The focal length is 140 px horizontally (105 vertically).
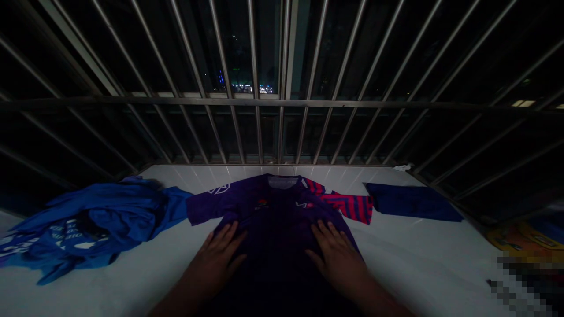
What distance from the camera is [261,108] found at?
1.884 ft

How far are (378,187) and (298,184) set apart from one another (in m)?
0.331

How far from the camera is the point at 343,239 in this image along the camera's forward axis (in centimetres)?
37.8

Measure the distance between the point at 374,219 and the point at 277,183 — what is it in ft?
1.304

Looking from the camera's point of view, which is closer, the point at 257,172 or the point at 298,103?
the point at 298,103

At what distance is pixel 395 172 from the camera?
77.6 cm

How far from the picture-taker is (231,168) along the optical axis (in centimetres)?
82.1

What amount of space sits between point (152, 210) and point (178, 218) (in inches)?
3.39

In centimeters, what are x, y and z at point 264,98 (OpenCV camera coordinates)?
(-5.2, -28.9, 53.8)

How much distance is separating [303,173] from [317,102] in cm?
52.4

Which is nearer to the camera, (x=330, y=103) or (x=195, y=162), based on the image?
(x=330, y=103)

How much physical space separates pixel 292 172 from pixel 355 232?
0.465 m

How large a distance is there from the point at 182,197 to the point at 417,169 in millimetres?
1152

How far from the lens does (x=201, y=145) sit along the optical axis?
0.709 m

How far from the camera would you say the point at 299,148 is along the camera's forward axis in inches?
27.75

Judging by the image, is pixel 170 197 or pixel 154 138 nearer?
pixel 170 197

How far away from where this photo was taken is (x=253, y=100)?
52.7 centimetres

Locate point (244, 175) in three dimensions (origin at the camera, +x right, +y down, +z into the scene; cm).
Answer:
(-21.3, 17.8, 86.0)

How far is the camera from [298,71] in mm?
516

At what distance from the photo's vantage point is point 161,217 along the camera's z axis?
18.24 inches

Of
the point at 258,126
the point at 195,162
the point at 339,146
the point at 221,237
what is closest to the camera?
the point at 221,237

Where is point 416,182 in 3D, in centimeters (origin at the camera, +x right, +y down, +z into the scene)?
(71.7, 19.6, 70.3)

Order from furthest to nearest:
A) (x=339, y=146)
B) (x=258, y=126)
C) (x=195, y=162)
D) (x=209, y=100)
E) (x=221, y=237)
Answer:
(x=195, y=162), (x=339, y=146), (x=258, y=126), (x=209, y=100), (x=221, y=237)
